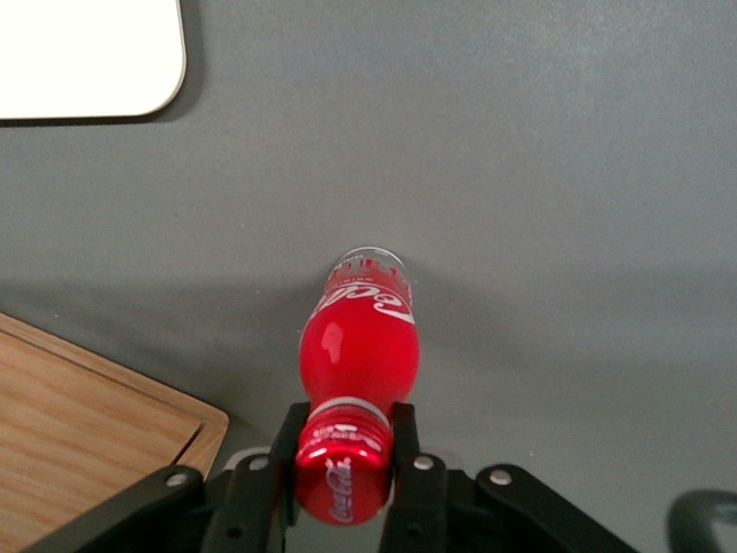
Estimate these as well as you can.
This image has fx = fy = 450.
Prompt: What's the as-the-crow-flies distance from pixel (103, 90) to pixel (364, 233), in cm? Round it. Number only.
Response: 18

Prompt: From the camera's viewpoint, is pixel (495, 60) closer in than pixel (295, 445)? Yes or no?
Response: no

Prompt: If you measured from the camera, would pixel (129, 482) or pixel (289, 204) be closer?
Response: pixel (129, 482)

Prompt: Where along the depth axis is pixel (103, 90), counting from the camera, in cm? Round it. Number only.
Response: 27

Prompt: What is the depth value of pixel (364, 233), in cm? Round it. Number only.
Response: 28

Prompt: Estimate the distance from the camera to pixel (103, 45). (Unit: cm) Round it. Number only.
Response: 26

